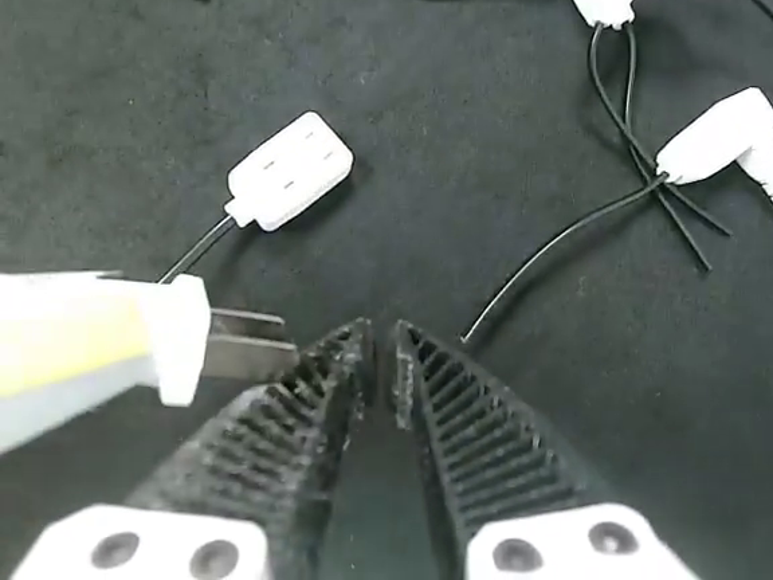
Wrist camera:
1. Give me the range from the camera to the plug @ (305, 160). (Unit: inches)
10.4 in.
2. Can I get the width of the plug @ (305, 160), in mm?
33 mm.
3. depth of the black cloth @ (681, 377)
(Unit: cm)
28.4 cm.
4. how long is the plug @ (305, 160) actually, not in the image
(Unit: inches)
2.3 in.
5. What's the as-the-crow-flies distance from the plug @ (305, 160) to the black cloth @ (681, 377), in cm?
19.8 cm.
